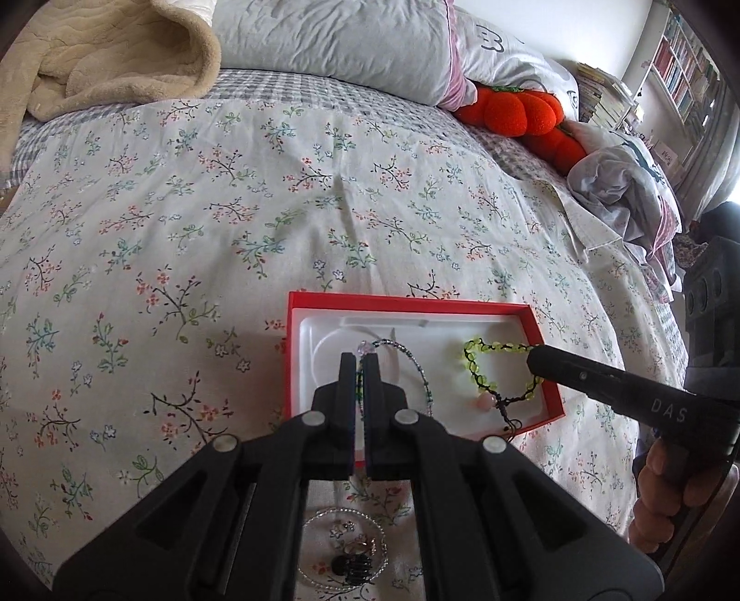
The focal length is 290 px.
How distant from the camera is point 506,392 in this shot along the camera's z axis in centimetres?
16.2

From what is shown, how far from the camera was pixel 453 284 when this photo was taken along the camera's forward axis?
259 mm

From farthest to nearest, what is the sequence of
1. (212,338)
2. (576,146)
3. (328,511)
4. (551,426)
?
1. (576,146)
2. (551,426)
3. (212,338)
4. (328,511)

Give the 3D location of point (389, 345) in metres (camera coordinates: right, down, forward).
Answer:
(0.019, 0.032, 0.170)

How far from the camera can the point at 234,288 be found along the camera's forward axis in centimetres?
19.2

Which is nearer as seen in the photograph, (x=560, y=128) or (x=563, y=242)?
(x=563, y=242)

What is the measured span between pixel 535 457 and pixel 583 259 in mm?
399

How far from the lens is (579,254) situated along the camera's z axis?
0.404m

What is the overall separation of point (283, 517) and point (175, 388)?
0.142 meters

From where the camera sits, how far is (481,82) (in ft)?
1.934

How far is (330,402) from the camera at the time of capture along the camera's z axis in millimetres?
89

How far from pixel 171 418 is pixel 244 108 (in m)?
0.359

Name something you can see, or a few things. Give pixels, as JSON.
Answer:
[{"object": "red box", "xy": [296, 370]}, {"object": "clear beaded bangle", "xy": [345, 550]}, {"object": "thin dark beaded bangle", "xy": [419, 370]}, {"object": "beige blanket", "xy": [93, 56]}]

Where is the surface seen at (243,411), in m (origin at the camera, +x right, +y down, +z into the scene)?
(-0.070, 0.074, 0.155)

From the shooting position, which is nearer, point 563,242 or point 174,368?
point 174,368

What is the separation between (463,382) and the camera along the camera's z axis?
163mm

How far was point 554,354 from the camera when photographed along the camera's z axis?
5.23 inches

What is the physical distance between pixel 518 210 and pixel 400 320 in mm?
368
